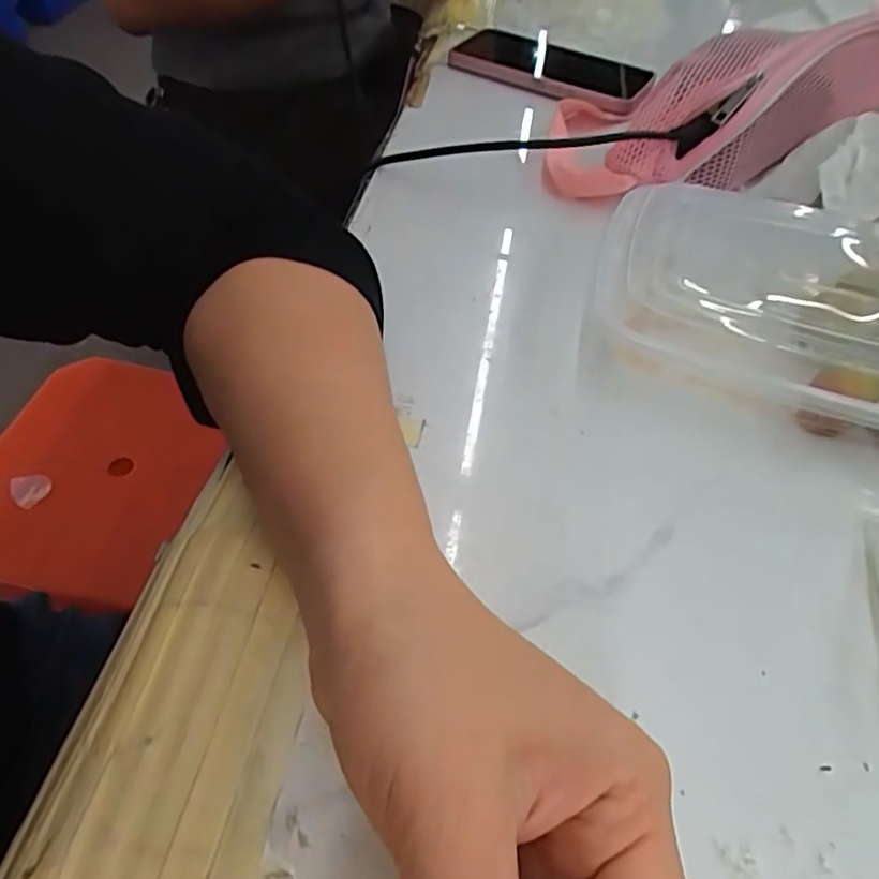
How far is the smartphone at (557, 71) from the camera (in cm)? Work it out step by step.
Edges: (454, 46), (641, 97)
Real size parallel to the image plane ≈ 15.8 cm
Size in the image = √((641 − 454)² + (97 − 46)²) = 194 px
Focal length ≈ 650 px
Distance = focal length × real size / size in the image = 650 × 15.8 / 194 = 52.9 cm
